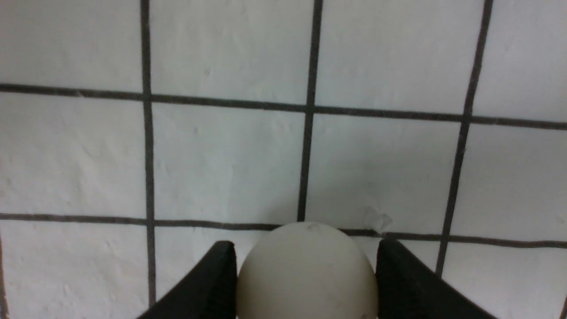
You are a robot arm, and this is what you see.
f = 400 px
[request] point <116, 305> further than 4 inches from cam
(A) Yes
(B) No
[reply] A
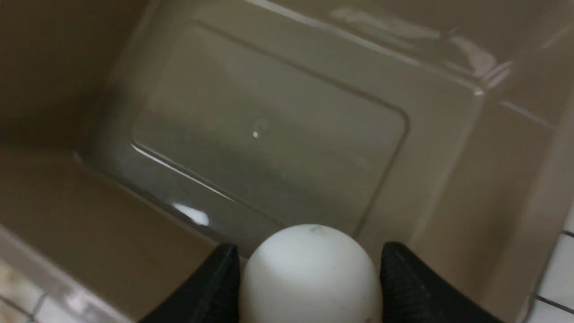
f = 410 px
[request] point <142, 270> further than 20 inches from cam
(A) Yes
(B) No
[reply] B
